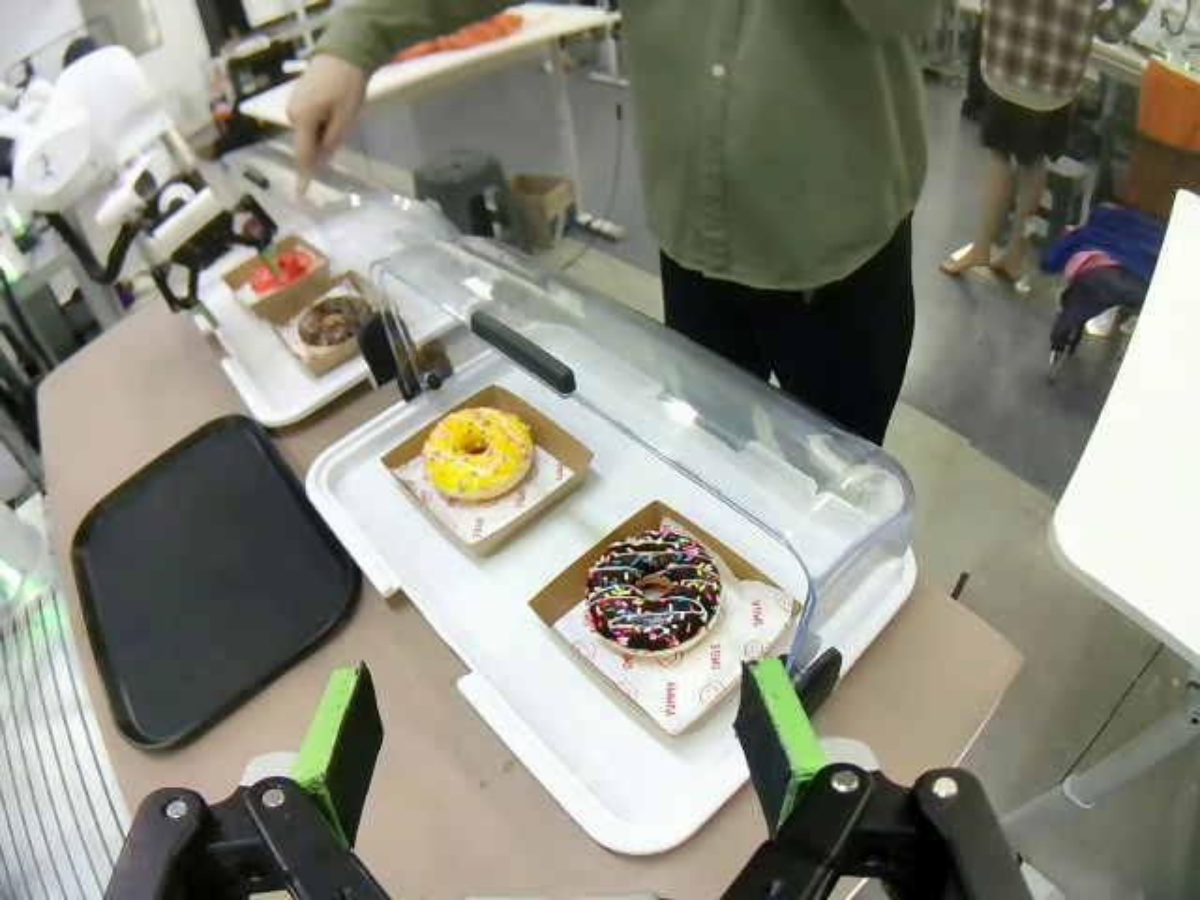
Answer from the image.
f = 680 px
With the photo rotated by one half turn, is the yellow donut near (477, 450) to the right or left of the sprinkled donut near (664, 561)?
Answer:
Right
Which way does the yellow donut near (477, 450) slide in the picture if it's pulled toward the sprinkled donut near (664, 561), left or right?
Answer:
Right
Swinging the camera right or left: which one points it more at the black tray near (214, 576)?
Answer:
Left
